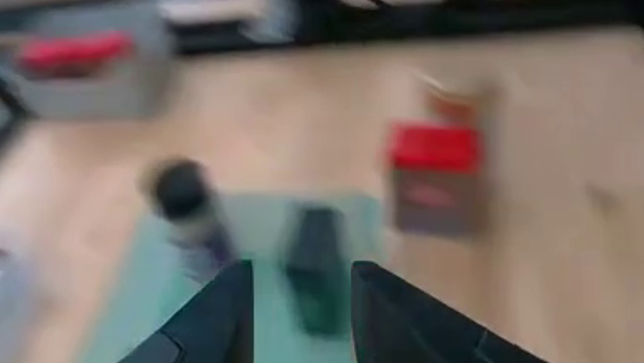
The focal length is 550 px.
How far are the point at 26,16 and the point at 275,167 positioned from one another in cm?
323.8

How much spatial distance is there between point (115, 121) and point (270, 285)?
33.4 centimetres

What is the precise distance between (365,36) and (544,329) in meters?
0.416

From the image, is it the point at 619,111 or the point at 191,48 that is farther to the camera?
the point at 191,48

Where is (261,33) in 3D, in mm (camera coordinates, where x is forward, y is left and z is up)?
(710, 80, 190)

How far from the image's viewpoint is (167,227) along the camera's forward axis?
0.384 metres

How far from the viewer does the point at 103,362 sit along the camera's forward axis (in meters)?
0.407

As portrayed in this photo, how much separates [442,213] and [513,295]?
0.252 feet

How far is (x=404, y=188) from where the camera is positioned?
16.95 inches

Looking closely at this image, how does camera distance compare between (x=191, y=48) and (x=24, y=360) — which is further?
(x=191, y=48)

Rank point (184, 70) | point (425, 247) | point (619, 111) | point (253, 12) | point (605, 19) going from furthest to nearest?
1. point (253, 12)
2. point (184, 70)
3. point (605, 19)
4. point (619, 111)
5. point (425, 247)

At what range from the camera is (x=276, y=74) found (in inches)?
26.68

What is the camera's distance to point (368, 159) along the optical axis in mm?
544

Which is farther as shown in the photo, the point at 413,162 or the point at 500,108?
the point at 500,108

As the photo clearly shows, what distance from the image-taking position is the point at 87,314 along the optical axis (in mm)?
444

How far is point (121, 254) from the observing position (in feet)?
1.608

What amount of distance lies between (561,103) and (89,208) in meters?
0.479

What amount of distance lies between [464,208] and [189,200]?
0.670 ft

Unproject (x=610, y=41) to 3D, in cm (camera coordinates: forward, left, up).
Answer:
(63.3, -30.2, 14.8)

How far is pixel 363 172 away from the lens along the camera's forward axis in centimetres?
53.0

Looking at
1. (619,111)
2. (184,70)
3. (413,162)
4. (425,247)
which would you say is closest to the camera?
(413,162)

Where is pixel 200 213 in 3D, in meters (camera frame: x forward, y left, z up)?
(0.383, 0.087, -0.023)

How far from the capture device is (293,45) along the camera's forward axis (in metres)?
0.709
